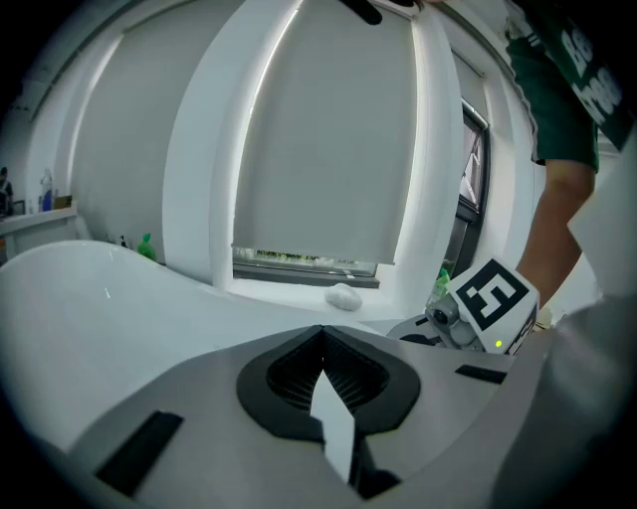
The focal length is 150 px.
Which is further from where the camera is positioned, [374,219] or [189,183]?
[374,219]

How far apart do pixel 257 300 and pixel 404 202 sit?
707mm

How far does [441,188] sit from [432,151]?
175 mm

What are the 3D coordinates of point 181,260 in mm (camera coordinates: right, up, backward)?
(-471, -25, -404)

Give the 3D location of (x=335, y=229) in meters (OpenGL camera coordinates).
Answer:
(0.066, 0.101, -0.613)

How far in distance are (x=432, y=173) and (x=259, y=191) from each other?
69.2cm

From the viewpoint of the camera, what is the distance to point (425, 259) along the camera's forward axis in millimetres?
532

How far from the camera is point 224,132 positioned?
12.94 inches

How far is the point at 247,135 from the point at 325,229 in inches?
19.18

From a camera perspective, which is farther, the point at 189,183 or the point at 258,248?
the point at 258,248

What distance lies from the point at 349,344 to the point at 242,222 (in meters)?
0.608

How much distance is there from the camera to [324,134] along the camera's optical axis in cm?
48.7

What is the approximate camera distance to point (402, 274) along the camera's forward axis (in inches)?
25.49

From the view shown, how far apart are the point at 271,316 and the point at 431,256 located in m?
0.605

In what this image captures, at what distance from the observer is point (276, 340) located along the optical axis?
0.078m

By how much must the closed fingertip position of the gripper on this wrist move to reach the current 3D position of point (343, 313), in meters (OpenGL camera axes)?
(0.096, -0.209, -0.513)

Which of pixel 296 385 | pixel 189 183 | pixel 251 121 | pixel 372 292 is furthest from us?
pixel 372 292

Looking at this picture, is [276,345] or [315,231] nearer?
[276,345]

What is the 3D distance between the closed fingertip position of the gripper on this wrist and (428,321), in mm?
121

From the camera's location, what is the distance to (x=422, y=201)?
21.25 inches

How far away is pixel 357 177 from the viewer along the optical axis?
0.556 meters

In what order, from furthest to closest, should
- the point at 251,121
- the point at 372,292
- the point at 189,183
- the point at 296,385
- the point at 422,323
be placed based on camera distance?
the point at 372,292
the point at 251,121
the point at 189,183
the point at 422,323
the point at 296,385

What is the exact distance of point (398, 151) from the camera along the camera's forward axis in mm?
534

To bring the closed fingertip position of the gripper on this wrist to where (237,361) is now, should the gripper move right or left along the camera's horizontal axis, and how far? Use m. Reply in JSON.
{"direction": "left", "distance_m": 0.046}

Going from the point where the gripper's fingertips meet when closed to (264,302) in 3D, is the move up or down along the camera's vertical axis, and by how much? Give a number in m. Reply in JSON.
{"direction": "down", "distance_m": 0.089}

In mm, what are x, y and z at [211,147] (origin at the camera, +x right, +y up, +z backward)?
(-314, 308, -324)

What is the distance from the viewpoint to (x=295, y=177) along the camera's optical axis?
0.530 m
